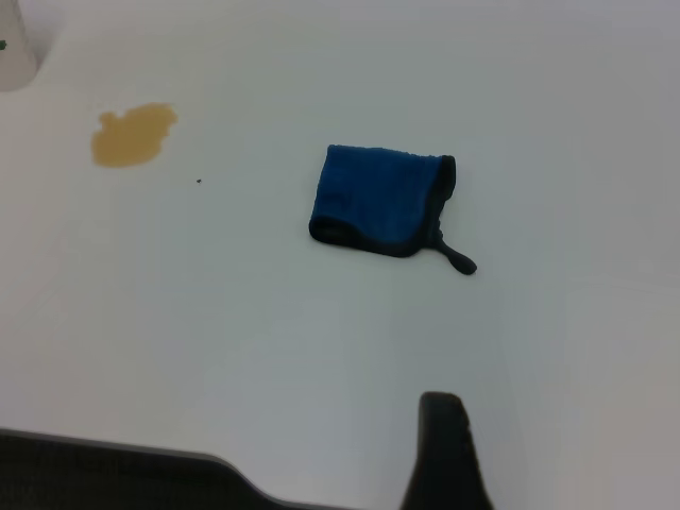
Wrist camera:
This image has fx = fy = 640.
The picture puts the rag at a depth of 55.7 centimeters.
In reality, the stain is 7.6 centimeters wide.
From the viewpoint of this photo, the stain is 61.4 centimeters away.
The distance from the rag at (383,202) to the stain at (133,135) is 24.8 centimeters.
